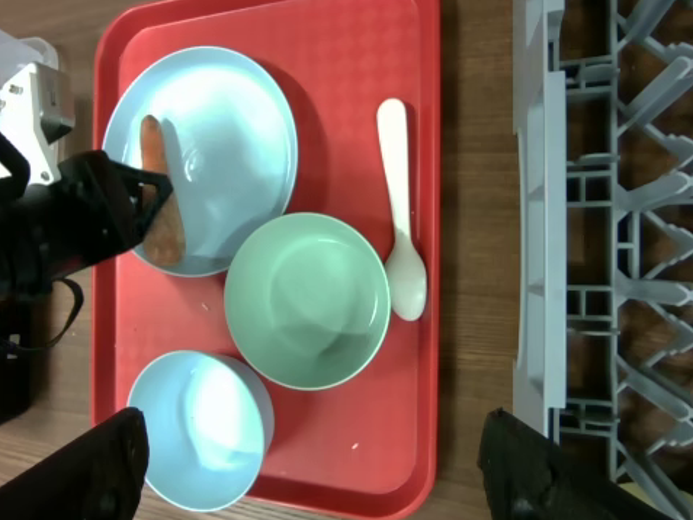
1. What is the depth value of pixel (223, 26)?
39.0 cm.
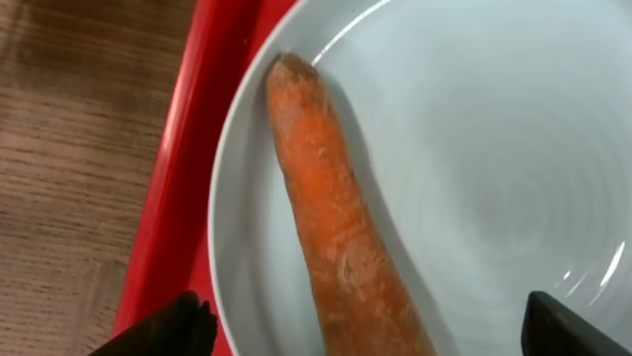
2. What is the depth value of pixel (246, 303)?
14.7 cm.
